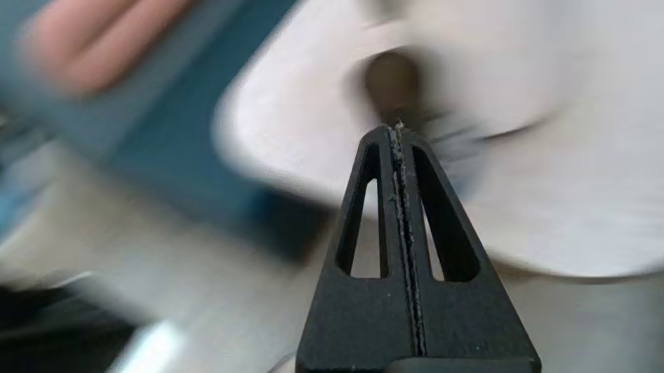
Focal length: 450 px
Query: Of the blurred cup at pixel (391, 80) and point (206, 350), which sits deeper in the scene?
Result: point (206, 350)
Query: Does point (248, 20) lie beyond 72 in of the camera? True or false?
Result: false
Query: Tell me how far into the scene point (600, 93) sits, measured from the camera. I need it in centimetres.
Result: about 50.6 cm
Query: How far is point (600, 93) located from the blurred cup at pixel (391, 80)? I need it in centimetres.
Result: about 27.3 cm
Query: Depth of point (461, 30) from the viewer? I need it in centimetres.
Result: about 39.4 cm
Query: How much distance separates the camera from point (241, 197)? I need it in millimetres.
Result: about 1015 mm
